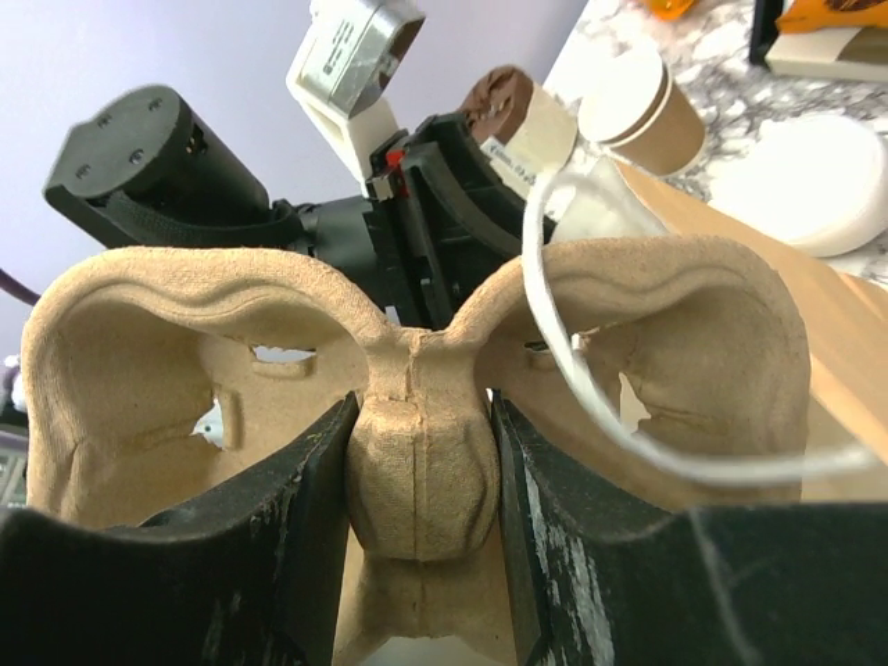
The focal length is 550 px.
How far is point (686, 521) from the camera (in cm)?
3.7
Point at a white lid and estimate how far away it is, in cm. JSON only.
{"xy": [627, 82], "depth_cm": 48.6}
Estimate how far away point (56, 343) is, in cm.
12.8
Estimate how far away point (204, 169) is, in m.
0.216
